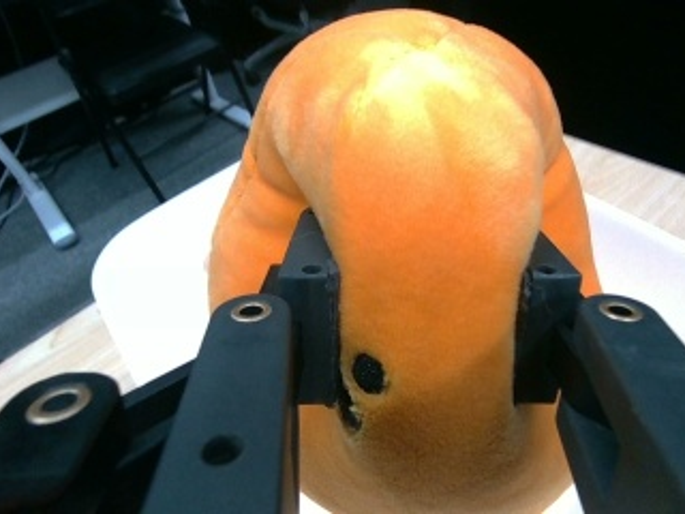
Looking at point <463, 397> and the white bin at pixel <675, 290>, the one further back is the white bin at pixel <675, 290>.
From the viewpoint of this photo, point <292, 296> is 3.2in away.
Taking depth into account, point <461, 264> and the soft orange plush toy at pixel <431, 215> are 0.4in apart.
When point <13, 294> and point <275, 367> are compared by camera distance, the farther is point <13, 294>.
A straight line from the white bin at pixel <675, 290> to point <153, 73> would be 56.6in long.
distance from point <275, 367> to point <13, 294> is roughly 67.3in
